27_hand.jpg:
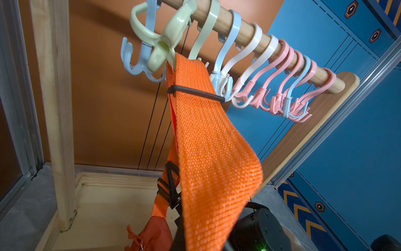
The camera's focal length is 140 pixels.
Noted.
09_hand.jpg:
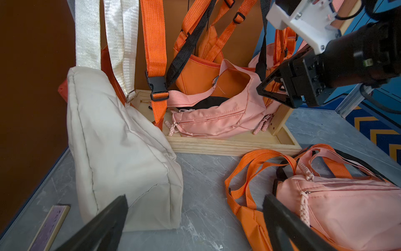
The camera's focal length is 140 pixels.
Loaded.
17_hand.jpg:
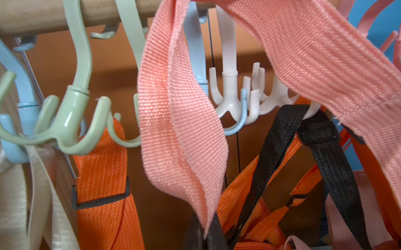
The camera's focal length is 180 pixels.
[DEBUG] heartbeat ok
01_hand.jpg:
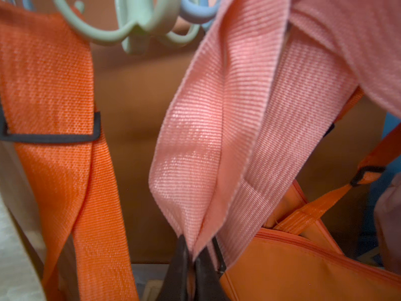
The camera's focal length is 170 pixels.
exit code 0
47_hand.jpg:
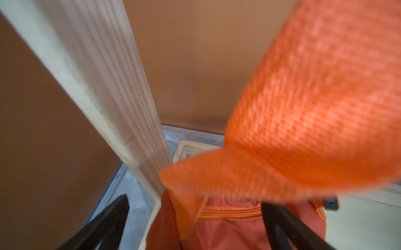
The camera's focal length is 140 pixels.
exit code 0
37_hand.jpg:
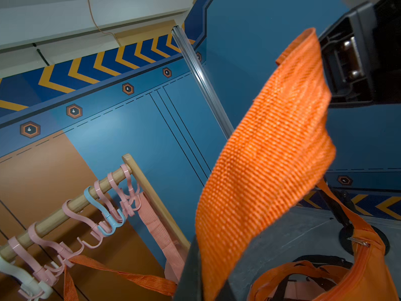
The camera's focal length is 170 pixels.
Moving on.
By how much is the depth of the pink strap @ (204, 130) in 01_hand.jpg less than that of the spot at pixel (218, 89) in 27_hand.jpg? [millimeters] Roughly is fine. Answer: 178 millimeters
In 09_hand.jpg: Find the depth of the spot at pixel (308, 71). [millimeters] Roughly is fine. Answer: 177 millimeters
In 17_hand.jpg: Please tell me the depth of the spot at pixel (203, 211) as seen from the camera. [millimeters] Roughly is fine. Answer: 83 millimeters
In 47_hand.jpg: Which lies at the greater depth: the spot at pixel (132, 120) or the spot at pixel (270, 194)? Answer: the spot at pixel (132, 120)
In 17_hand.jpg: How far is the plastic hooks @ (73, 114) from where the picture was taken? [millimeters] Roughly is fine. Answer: 132 millimeters
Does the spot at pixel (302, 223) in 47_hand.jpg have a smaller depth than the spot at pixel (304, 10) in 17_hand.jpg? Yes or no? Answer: yes
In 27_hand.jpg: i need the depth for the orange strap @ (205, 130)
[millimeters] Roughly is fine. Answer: 118 millimeters
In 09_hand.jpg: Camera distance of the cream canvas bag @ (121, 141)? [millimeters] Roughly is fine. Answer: 176 millimeters
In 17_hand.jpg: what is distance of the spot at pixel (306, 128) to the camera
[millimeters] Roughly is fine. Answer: 160 millimeters
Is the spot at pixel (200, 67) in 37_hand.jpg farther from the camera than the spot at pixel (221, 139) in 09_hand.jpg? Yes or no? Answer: yes
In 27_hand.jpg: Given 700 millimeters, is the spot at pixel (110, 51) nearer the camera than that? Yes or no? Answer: yes
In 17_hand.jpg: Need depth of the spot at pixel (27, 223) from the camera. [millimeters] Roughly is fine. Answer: 143 millimeters
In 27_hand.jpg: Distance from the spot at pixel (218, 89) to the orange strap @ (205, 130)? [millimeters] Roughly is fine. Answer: 160 millimeters
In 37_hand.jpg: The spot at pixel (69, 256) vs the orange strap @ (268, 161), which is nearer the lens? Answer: the orange strap @ (268, 161)
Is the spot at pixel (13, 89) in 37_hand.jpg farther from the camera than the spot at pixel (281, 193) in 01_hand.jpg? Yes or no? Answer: yes
